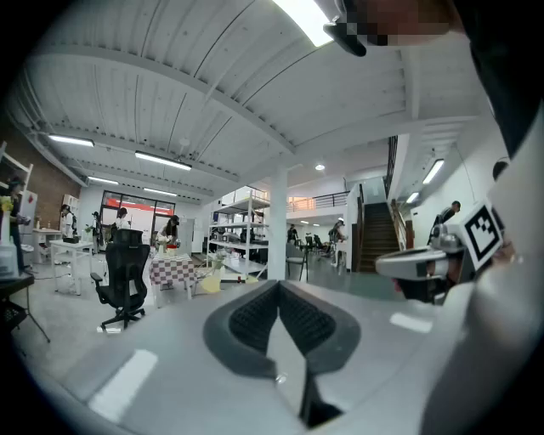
Question: the point at 185,150 vs the point at 169,267, which is further away
Answer: the point at 185,150

Question: Depth reading at the point at 272,110 in m?
Answer: approx. 1.5 m

Question: Looking at this photo, what's the depth of the point at 371,241 in m?
Answer: approx. 3.6 m

Question: Is the point at 218,124 nearer than 1 m to the camera or not?
Answer: no

Question: For this image, determine the depth of the point at 359,290. Answer in m.
Answer: approx. 1.8 m

Question: Estimate depth: the point at 337,280. Answer in m.
Answer: approx. 2.4 m

